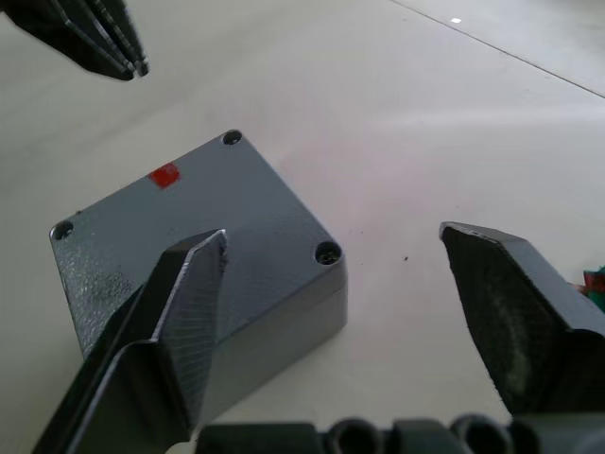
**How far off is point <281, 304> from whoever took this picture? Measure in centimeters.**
Its depth is about 10.2 cm.

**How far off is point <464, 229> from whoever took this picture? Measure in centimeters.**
Its depth is about 9.0 cm.

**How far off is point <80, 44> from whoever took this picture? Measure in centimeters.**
Its depth is about 12.0 cm.

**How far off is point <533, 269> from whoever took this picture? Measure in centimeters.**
Its depth is about 6.8 cm.

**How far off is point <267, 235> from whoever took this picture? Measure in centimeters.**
Its depth is about 11.4 cm.

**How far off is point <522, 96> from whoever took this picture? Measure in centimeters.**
Its depth is about 20.9 cm.

